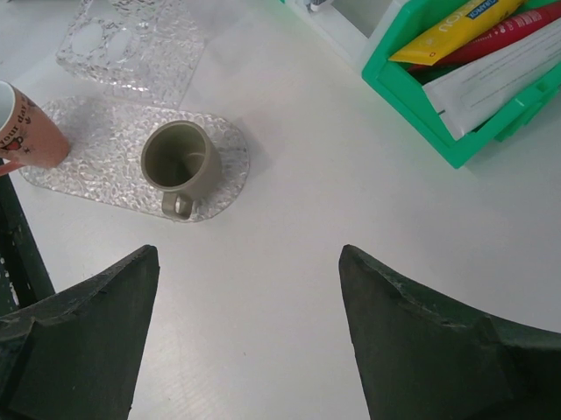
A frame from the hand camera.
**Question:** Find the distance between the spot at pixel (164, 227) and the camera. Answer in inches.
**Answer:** 15 in.

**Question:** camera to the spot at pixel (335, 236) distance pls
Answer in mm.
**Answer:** 338 mm.

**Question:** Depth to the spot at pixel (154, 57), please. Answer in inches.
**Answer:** 17 in.

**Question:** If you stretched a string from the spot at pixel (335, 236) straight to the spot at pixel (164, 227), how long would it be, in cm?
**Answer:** 17 cm.

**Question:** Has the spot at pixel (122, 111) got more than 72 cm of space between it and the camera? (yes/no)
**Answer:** No.

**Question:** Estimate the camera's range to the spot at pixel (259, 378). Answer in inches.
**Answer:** 12 in.

